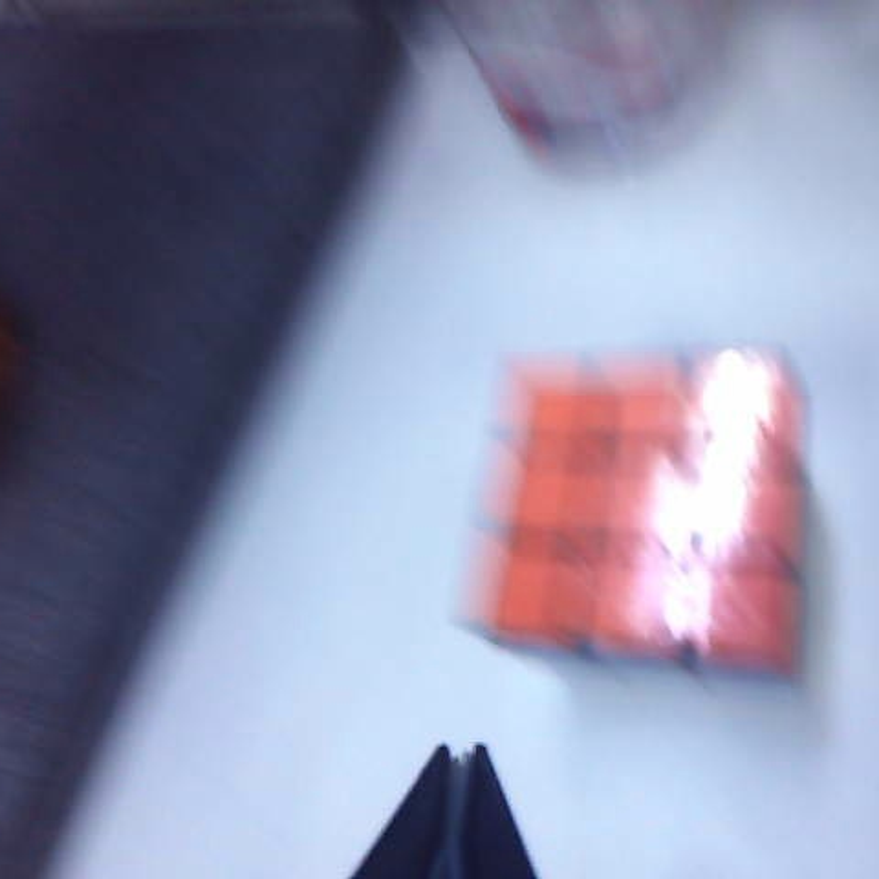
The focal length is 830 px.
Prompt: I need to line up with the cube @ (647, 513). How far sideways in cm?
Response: 2.8 centimeters right

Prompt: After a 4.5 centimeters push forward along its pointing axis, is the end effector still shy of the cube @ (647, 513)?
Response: yes

